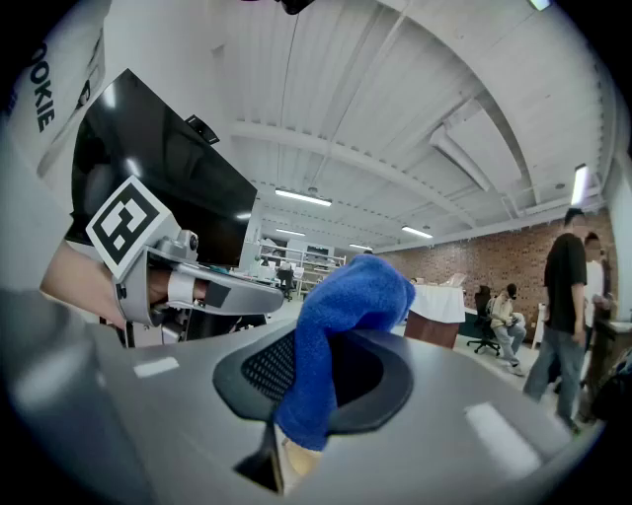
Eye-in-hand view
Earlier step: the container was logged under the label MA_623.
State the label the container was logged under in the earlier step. MA_623
Along the viewing direction, how far away is the point at (340,255)? Measure in m. Just the number. 5.53
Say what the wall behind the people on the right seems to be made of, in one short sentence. It seems to be made of brick.
What is the depth value of the point at (300,246)? Measure in m. Just the number. 5.37
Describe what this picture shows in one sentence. A fisheye view of a bright workshop or office shows a blue cloth draped over a dark mesh-sided container on a grey surface, with a gripper device bearing a black-and-white marker on the left and people in the background.
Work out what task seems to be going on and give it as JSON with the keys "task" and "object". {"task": "moving a cloth into or out of a container", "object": "blue cloth"}
